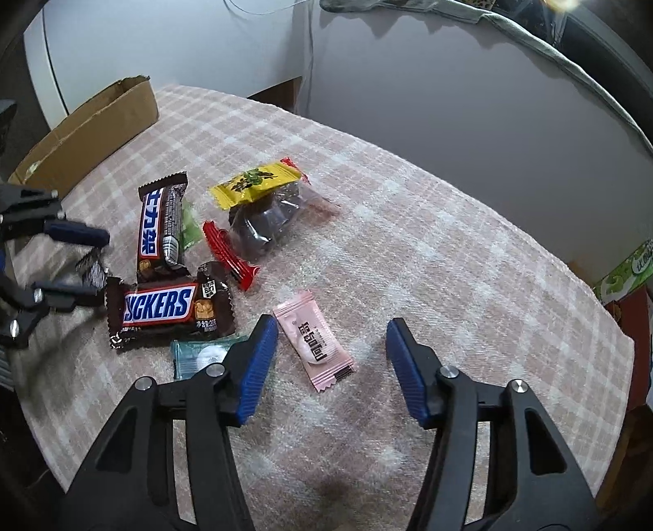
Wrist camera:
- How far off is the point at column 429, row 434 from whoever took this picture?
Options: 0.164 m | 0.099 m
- 0.099 m
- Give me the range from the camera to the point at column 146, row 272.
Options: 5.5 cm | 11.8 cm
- 11.8 cm
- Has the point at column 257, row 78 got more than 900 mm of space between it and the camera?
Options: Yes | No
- No
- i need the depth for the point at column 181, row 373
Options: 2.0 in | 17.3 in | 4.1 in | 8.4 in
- 4.1 in
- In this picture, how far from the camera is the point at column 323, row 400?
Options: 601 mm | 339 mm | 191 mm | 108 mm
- 108 mm
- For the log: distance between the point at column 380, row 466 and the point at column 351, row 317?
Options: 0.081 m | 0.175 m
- 0.081 m
